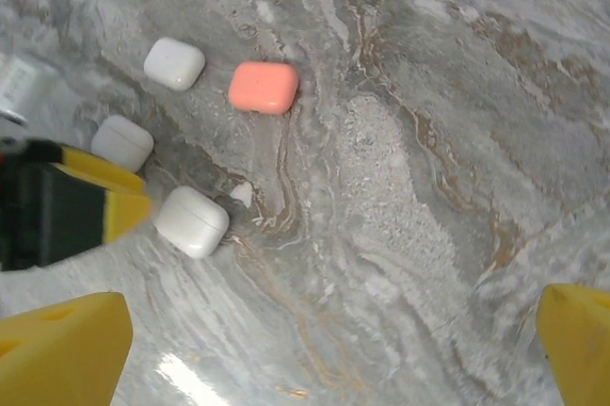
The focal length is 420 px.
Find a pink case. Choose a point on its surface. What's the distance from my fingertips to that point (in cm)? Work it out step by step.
Where the fingertips would meet: at (333, 308), depth: about 9.3 cm
Pink case: at (261, 86), depth: about 34.6 cm
Forward = object depth - fingertip depth = 34.6 - 9.3 = 25.3 cm
Right of the fingertips: about -5.7 cm
Down from the fingertips: about -8.8 cm
Total distance = sqrt(forward^2 + right^2 + down^2) = sqrt(25.3^2 + (-5.7)^2 + (-8.8)^2) = 27.4 cm
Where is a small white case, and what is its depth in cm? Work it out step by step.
Location: (191, 222)
Edges: (175, 247), (207, 198)
Size in pixels = sqrt((207 - 175)^2 + (247 - 198)^2) = 59 px
Actual size: about 4.5 cm
Distance from the camera = focal length * actual size / size in pixels = 420 * 4.5 / 59 = 32.0 cm
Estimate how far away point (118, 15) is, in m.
0.460
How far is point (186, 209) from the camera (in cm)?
32.7
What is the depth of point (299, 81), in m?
0.361
